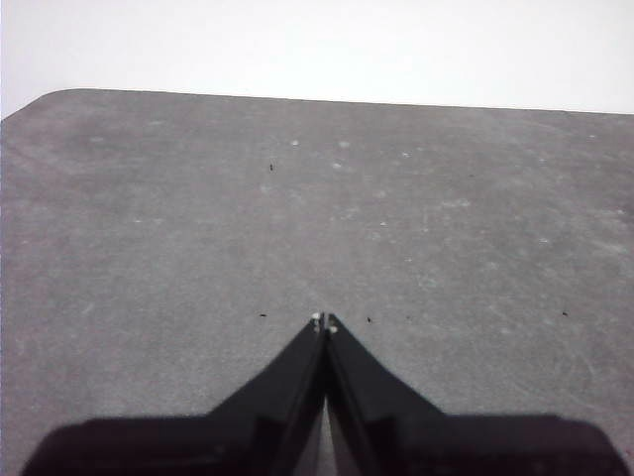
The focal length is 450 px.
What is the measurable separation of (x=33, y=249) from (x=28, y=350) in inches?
4.53

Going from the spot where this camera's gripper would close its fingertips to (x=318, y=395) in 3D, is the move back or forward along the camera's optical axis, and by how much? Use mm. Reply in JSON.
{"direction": "back", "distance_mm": 19}

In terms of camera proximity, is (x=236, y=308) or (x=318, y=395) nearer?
(x=318, y=395)

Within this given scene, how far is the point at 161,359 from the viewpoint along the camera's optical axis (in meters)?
0.272

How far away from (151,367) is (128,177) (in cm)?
27.0

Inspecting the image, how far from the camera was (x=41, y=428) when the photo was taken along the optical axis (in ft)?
0.754

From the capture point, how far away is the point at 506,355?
0.295m

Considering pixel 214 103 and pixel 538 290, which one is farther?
pixel 214 103

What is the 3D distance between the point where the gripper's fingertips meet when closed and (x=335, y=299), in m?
0.197

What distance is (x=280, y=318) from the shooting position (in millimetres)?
309

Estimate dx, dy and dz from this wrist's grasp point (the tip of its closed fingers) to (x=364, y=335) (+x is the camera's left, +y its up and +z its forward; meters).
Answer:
(-0.027, -0.038, 0.167)

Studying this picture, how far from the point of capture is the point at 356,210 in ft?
1.461

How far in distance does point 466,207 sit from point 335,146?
0.659 feet

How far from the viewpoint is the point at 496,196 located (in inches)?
19.44

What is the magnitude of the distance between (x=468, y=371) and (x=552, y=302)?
11.0 cm

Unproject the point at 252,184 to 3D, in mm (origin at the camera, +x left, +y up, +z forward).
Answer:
(76, 57, 476)

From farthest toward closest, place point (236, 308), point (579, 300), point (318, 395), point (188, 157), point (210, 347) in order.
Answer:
point (188, 157) → point (579, 300) → point (236, 308) → point (210, 347) → point (318, 395)

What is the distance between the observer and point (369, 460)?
72 mm

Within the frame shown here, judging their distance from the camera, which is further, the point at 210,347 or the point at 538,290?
the point at 538,290

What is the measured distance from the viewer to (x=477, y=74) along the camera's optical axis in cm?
75.3

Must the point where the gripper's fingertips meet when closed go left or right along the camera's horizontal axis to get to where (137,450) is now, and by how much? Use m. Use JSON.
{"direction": "left", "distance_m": 0.022}

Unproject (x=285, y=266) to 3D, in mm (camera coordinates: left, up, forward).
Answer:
(31, -22, 359)

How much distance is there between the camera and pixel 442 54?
732mm

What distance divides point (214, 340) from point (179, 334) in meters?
0.023

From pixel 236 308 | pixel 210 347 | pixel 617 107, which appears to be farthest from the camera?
pixel 617 107

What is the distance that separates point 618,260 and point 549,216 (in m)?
0.079

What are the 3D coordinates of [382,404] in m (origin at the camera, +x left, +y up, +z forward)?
(-0.011, -0.030, 0.082)
